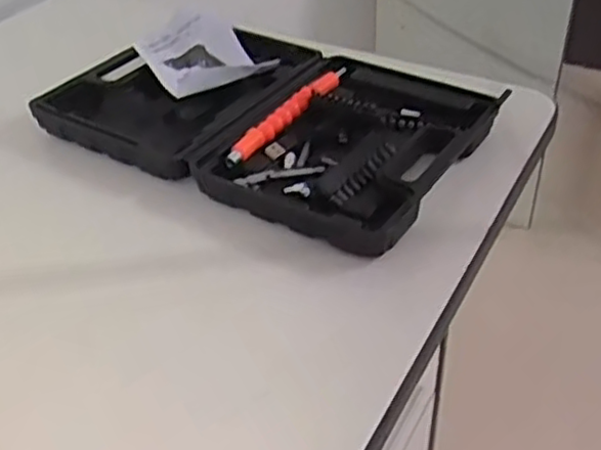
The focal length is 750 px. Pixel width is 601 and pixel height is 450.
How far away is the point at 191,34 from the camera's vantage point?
70.5cm

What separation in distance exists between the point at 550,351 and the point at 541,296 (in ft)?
0.454

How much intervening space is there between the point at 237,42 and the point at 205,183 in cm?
20.5

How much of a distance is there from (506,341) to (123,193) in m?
1.547

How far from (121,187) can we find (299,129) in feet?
0.487

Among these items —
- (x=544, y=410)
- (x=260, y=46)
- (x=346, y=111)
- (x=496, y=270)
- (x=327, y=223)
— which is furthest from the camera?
(x=496, y=270)

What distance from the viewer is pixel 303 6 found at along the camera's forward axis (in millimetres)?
1557

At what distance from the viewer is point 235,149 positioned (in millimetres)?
582

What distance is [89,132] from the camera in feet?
2.010

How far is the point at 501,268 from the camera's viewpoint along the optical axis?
1.812 m

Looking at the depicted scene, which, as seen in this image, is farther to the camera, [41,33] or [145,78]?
[41,33]

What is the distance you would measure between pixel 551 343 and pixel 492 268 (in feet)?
0.777

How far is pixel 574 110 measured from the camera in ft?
6.855

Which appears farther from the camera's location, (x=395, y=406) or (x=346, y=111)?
(x=346, y=111)

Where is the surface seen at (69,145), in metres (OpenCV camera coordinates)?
(-0.192, -0.066, 0.635)

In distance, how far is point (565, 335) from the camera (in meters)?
1.787

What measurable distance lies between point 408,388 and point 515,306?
147.3cm

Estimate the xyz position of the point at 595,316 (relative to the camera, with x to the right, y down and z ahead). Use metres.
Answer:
(0.677, 0.211, 1.702)

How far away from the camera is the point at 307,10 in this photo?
1561 mm

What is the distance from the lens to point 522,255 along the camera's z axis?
6.027ft

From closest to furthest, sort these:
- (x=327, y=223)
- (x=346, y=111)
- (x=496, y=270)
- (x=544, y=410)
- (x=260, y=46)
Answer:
1. (x=327, y=223)
2. (x=346, y=111)
3. (x=260, y=46)
4. (x=544, y=410)
5. (x=496, y=270)

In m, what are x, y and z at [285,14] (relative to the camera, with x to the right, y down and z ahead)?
(-0.031, -0.432, 1.548)
